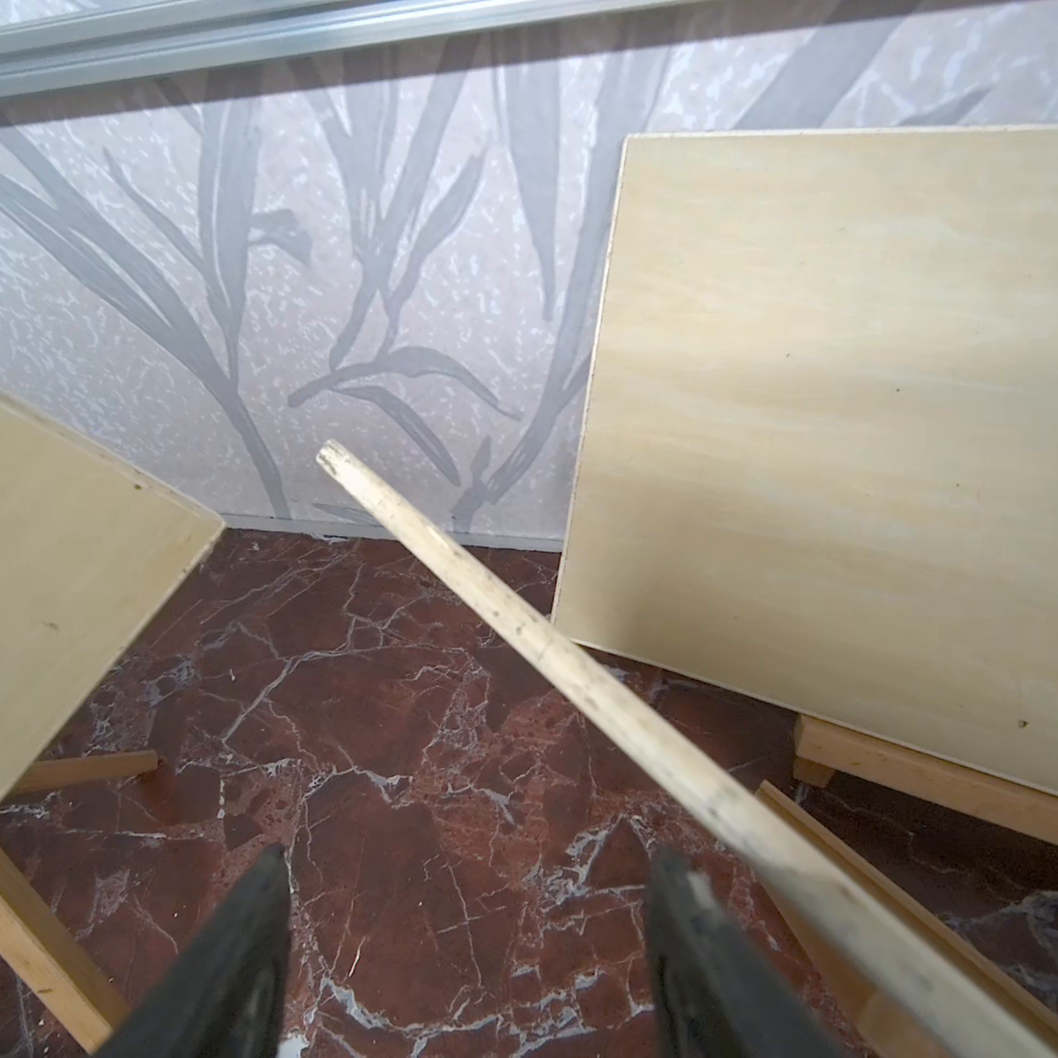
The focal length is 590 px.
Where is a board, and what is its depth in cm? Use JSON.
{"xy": [949, 509], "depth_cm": 31.2}
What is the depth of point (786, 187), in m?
0.309
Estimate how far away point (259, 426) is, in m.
0.575
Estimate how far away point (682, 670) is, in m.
0.398
